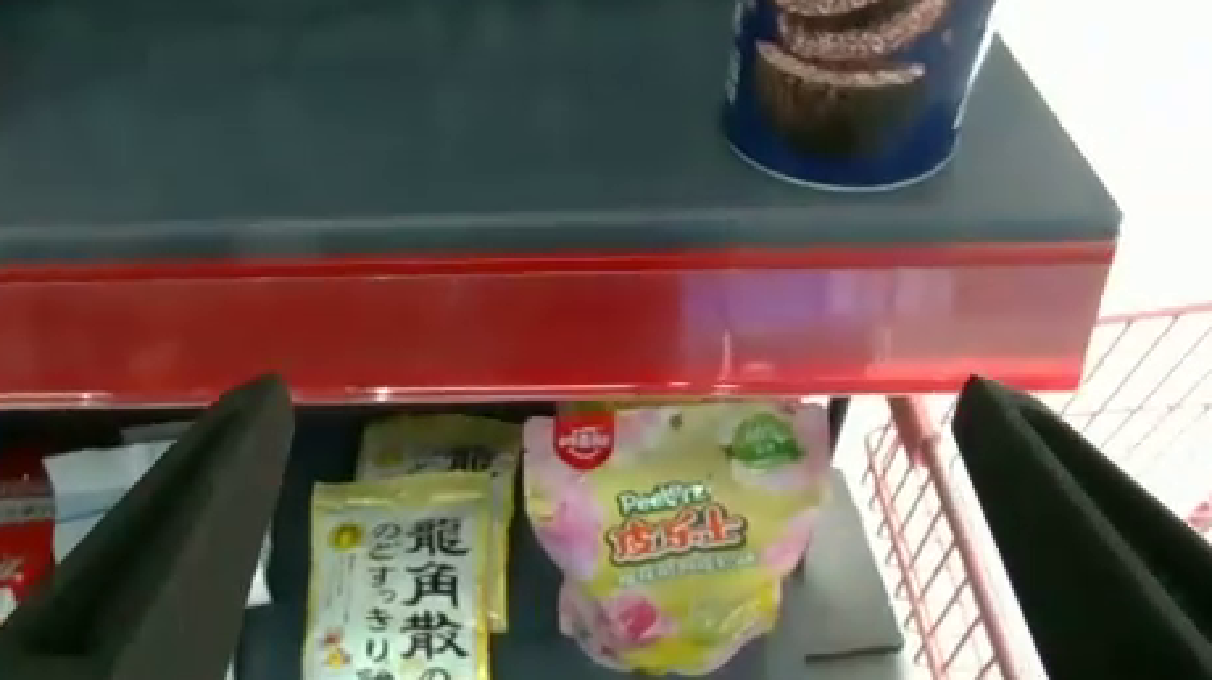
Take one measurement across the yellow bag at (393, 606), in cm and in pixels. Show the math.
True size ≈ 12.1 cm
Edges: (309, 606), (483, 606)
Apparent size = 483 - 309 = 174 px
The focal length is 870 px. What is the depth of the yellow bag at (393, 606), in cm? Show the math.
Distance from the camera = focal length · true size / apparent size = 870 · 12.1 / 174 = 60.5 cm
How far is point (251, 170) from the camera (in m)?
0.244
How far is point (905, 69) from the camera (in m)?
0.206
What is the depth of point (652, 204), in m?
0.226
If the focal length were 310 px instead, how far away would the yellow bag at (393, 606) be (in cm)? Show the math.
Distance from the camera = focal length · true size / apparent size = 310 · 12.1 / 174 = 21.6 cm
